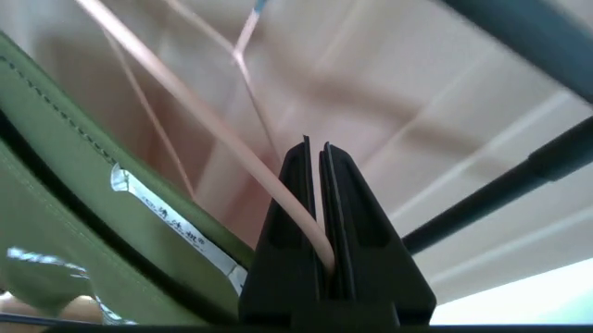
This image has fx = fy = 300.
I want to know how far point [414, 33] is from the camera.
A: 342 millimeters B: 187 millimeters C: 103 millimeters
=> A
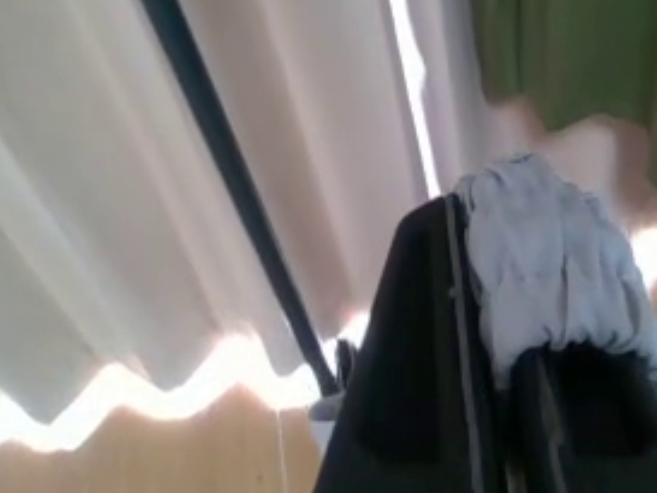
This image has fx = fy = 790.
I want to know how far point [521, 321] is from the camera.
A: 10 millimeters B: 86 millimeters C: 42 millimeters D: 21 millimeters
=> B
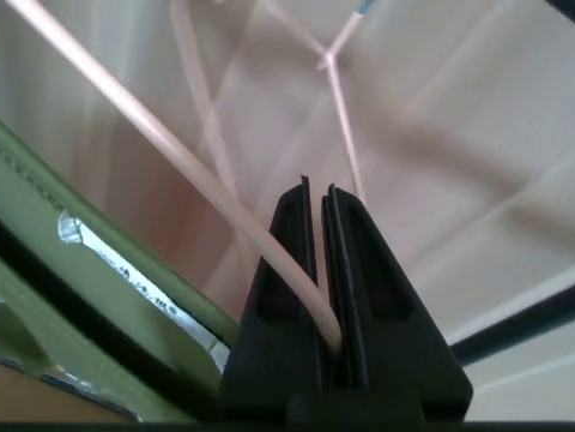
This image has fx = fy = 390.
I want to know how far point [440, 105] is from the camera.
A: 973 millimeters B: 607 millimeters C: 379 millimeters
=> C
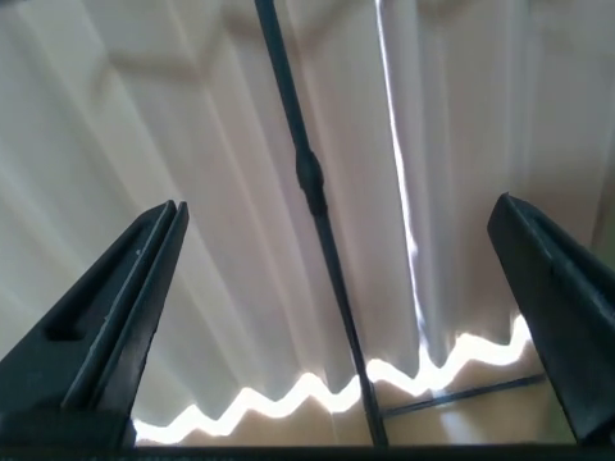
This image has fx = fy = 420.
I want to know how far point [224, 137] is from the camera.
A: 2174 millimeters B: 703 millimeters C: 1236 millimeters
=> B
